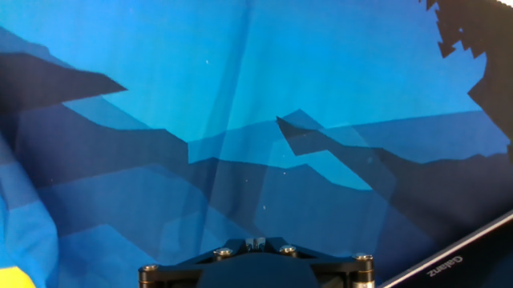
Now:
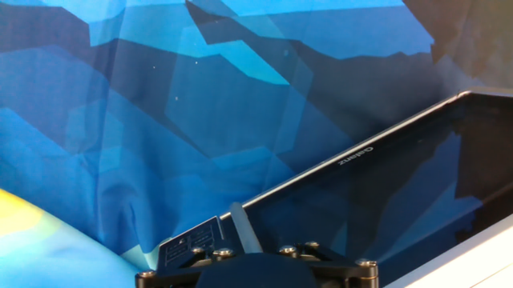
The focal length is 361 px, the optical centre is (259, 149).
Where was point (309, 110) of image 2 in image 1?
[392, 213]
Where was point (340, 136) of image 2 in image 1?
[422, 238]
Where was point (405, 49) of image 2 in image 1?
[483, 151]
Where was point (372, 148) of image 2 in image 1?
[461, 258]
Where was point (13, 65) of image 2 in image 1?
[115, 183]
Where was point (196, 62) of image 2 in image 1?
[284, 173]
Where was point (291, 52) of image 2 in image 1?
[375, 159]
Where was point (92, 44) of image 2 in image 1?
[190, 161]
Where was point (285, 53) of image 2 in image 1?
[369, 160]
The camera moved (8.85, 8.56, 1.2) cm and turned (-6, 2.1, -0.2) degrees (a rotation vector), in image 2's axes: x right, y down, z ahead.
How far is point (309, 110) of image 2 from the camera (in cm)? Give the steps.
Same point in image 1: (392, 213)
Lens distortion: small
With the camera's turn undone = (392, 213) rotated by (6, -2.1, 0.2) degrees = (375, 174)
Parallax in x = 375 - 309 = 66 px
Pixels from centre = 375 - 259 = 116 px
Depth = (focal length * move right - pixels from centre * move ahead) / parallax = (361 * 8.85 - 116 * 1.2) / 66 = (3194.85 - 139.2) / 66 = 3055.65 / 66 = 46.3 cm
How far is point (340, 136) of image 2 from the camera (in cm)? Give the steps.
Same point in image 1: (422, 238)
Lens distortion: small
With the camera's turn undone = (422, 238) rotated by (6, -2.1, 0.2) degrees = (403, 198)
Parallax in x = 403 - 340 = 63 px
Pixels from centre = 403 - 259 = 144 px
Depth = (focal length * move right - pixels from centre * move ahead) / parallax = (361 * 8.85 - 144 * 1.2) / 63 = (3194.85 - 172.8) / 63 = 3022.05 / 63 = 48.0 cm
